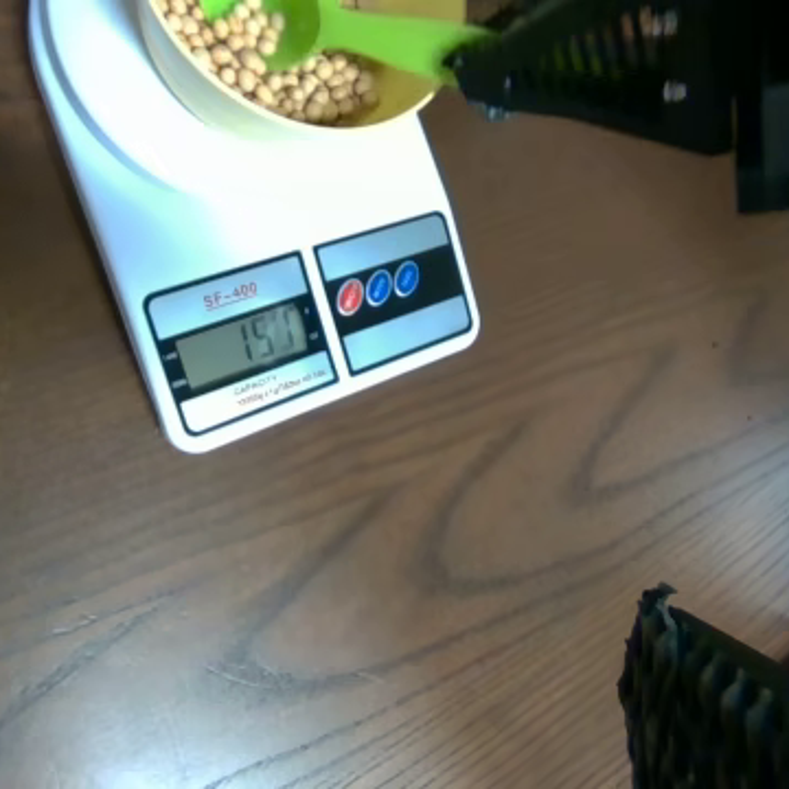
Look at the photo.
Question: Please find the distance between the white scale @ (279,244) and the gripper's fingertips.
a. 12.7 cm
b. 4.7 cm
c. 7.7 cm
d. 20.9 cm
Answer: d

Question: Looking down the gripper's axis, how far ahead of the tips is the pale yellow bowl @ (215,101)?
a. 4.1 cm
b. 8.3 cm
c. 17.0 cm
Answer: c

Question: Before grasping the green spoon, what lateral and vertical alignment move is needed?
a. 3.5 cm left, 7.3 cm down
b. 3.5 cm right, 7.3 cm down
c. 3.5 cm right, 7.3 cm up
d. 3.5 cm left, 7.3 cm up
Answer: c

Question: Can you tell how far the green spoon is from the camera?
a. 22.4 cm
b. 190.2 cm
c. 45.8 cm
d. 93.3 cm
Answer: a

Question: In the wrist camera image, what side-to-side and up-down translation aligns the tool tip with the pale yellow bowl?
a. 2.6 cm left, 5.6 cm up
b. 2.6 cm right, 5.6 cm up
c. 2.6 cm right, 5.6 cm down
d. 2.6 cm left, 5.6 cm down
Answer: a

